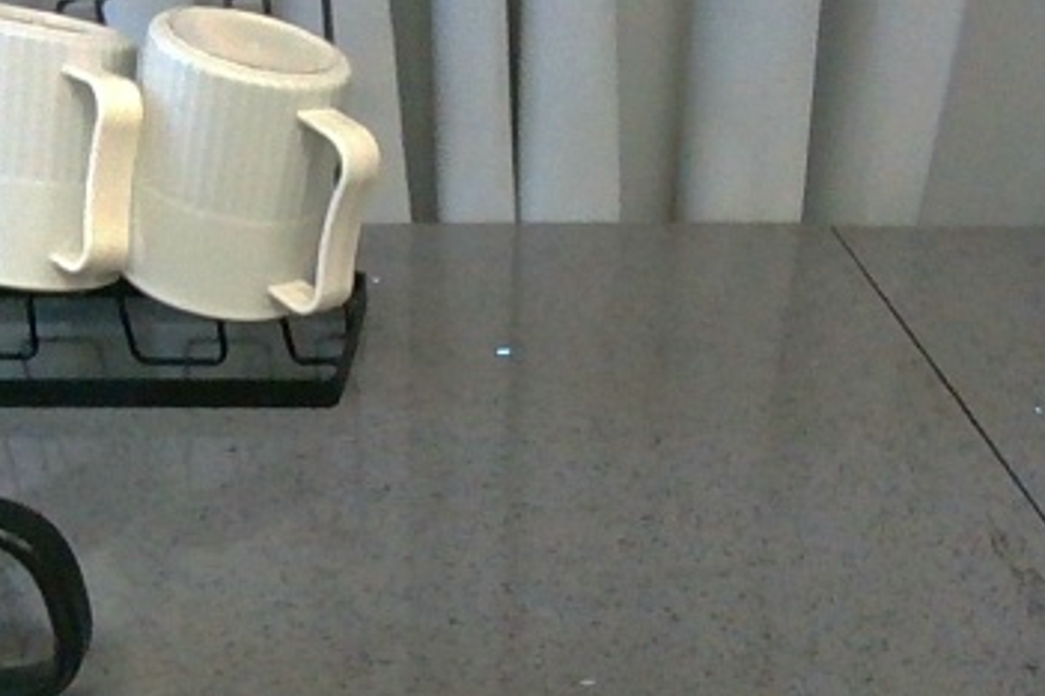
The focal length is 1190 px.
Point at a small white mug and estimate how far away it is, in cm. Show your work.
Location: (34, 108)
Edge pixels: (18, 289), (39, 14)
Size in pixels = sqrt((39 - 18)^2 + (289 - 14)^2) = 276 px
Actual size: about 10.3 cm
Distance = focal length * actual size / size in pixels = 1190 * 10.3 / 276 = 44.4 cm
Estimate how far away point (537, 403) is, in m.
0.510
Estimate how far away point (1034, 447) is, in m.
0.472
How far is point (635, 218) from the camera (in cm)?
75.0
